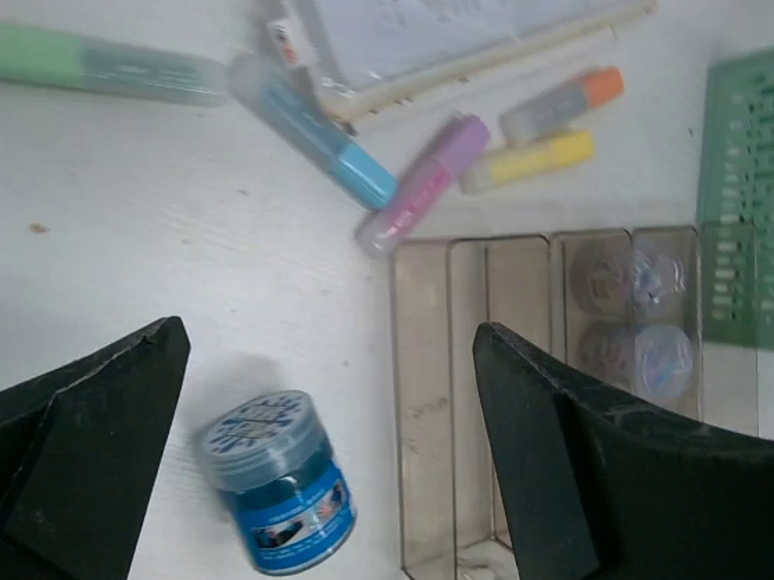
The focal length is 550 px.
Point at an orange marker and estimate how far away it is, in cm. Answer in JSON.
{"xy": [544, 115], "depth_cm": 39.5}
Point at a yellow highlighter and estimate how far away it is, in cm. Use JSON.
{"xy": [501, 167], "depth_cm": 37.9}
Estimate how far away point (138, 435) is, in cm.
11.8
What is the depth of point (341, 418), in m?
0.34
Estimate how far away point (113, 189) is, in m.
0.28
